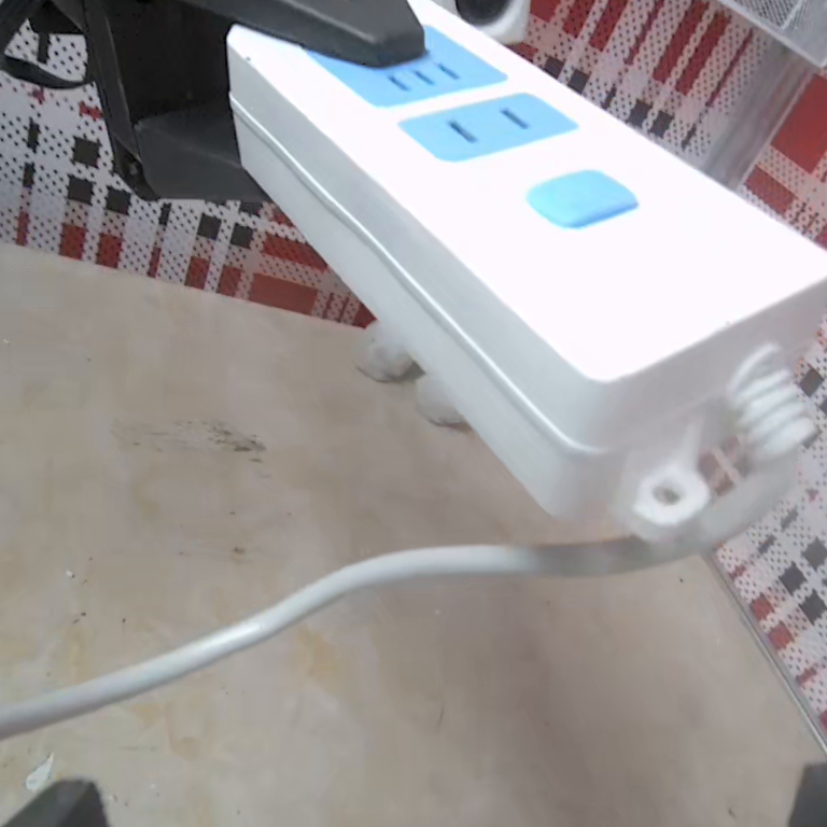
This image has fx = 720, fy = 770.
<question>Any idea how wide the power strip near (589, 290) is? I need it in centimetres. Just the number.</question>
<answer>6.2</answer>
